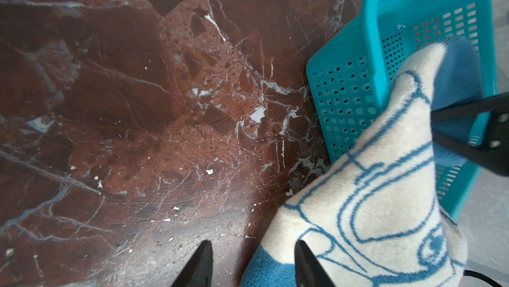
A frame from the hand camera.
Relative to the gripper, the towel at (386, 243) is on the right.
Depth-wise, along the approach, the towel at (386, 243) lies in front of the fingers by 6 cm.
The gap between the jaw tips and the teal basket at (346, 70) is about 17 cm.
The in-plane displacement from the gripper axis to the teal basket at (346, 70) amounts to 9 cm right and 6 cm up.
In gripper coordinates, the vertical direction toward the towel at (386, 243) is down.
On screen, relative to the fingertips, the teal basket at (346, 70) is higher.
